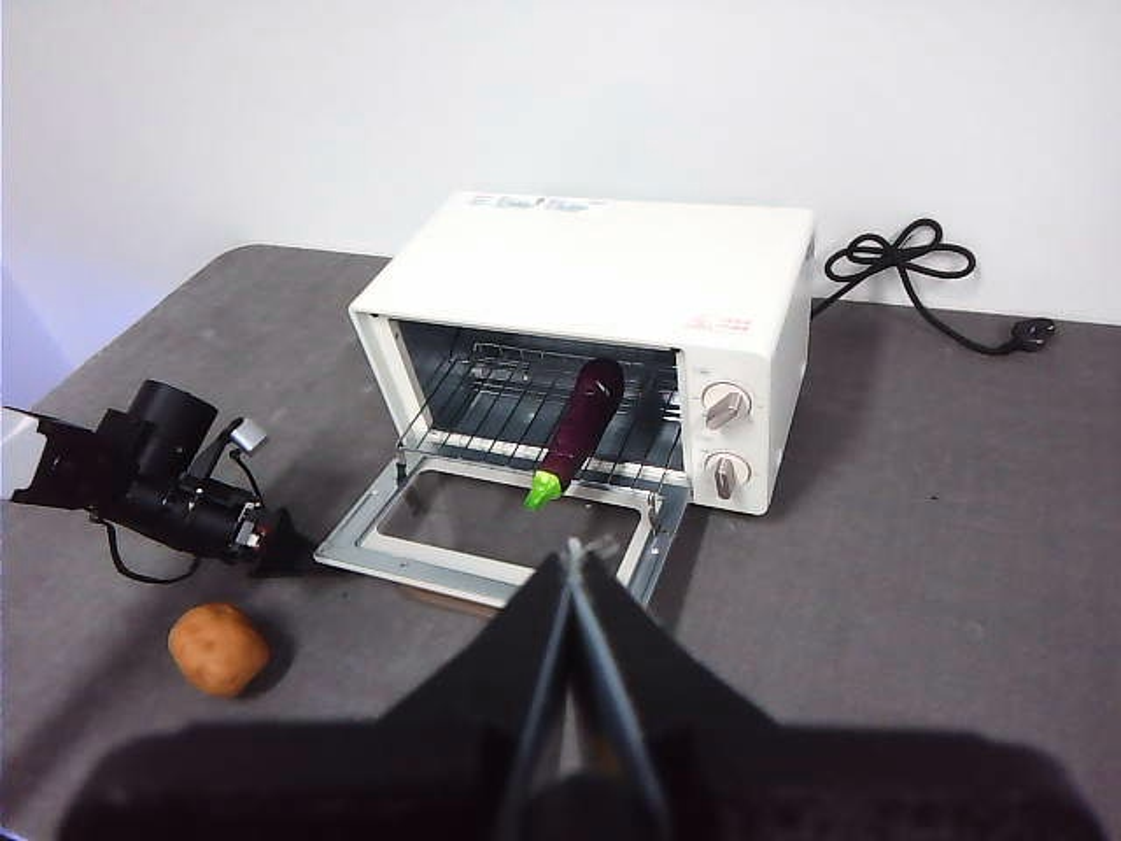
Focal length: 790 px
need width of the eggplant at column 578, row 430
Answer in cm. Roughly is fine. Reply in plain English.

The eggplant at column 578, row 430 is roughly 4 cm across.

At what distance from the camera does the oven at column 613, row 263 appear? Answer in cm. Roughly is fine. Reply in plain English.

Seen from the camera, the oven at column 613, row 263 lies at a depth of 67 cm.

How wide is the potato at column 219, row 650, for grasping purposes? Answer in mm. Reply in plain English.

A gripper closing on the potato at column 219, row 650 needs an opening of about 80 mm.

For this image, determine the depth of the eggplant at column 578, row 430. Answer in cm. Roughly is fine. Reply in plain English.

Along the camera's viewing axis, the eggplant at column 578, row 430 is 66 cm out.

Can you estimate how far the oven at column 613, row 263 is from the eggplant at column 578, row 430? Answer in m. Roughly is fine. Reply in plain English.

Going straight from the eggplant at column 578, row 430 to the oven at column 613, row 263 covers 0.14 m.

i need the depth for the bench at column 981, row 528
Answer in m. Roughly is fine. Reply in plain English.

The camera is separated from the bench at column 981, row 528 by 0.67 m.

